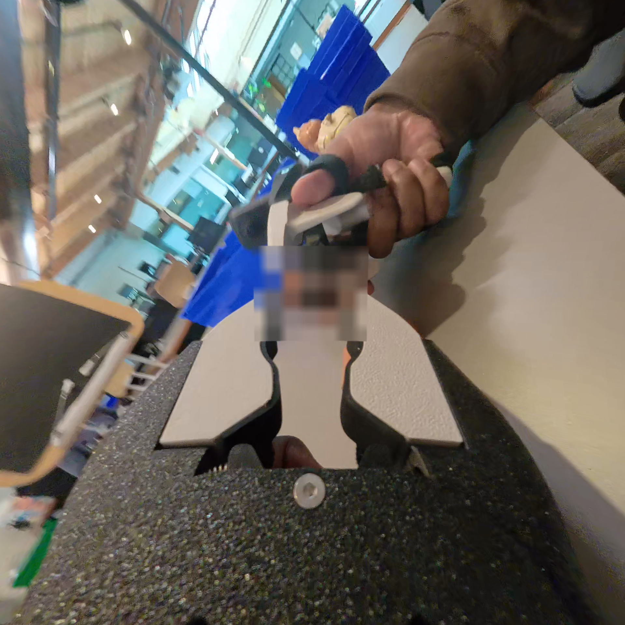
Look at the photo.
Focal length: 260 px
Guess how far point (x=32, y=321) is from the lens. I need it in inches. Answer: around 19.4in
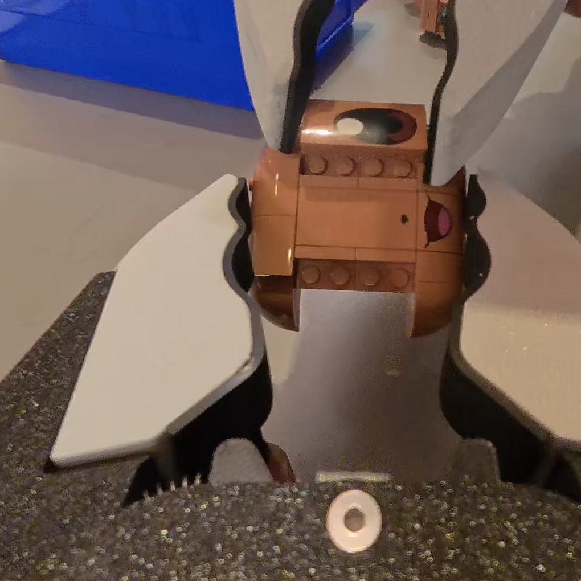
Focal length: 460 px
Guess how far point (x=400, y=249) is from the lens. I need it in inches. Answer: around 4.6in
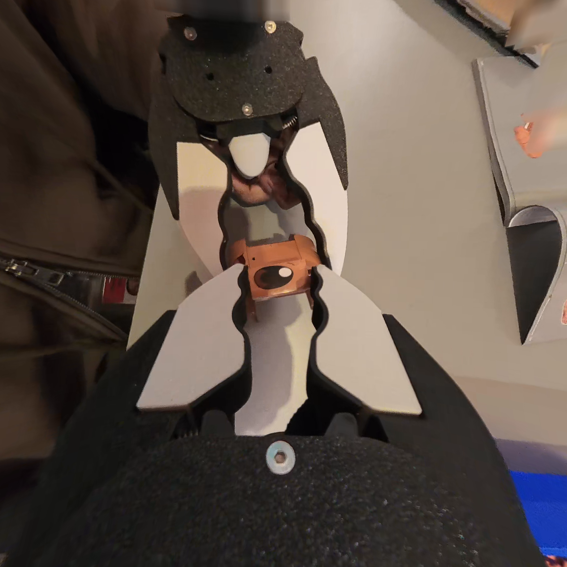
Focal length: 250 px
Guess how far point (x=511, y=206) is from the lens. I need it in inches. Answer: around 10.7in
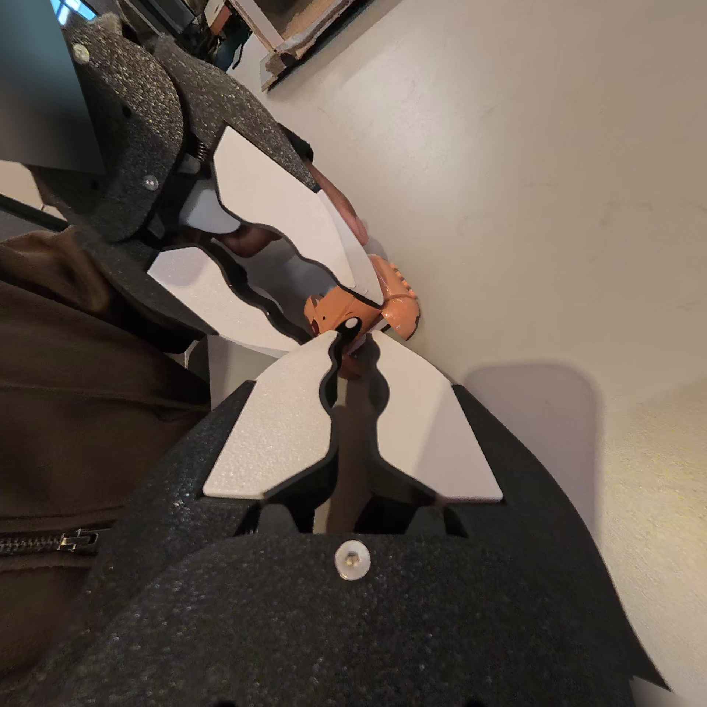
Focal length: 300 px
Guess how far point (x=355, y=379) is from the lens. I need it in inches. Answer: around 6.7in
